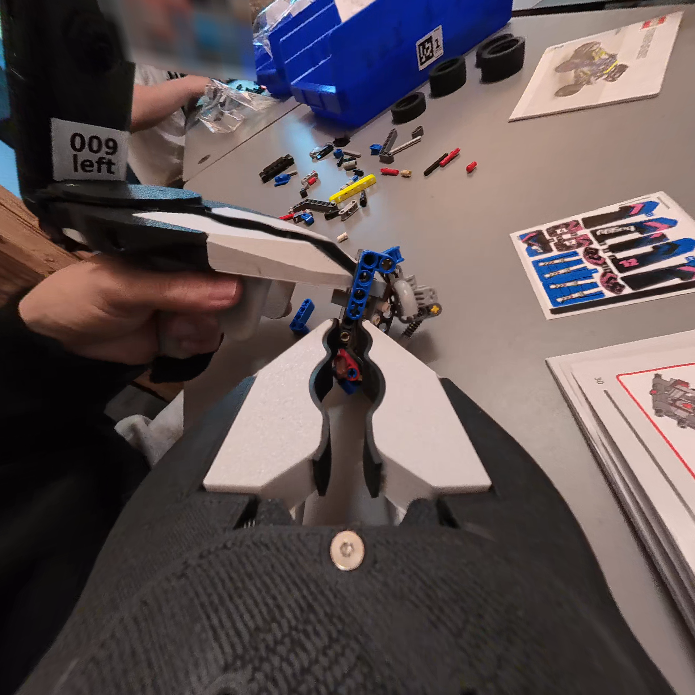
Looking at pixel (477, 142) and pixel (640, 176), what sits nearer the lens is pixel (640, 176).
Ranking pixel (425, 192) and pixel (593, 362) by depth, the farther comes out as pixel (425, 192).
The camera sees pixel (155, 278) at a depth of 14.1 cm.
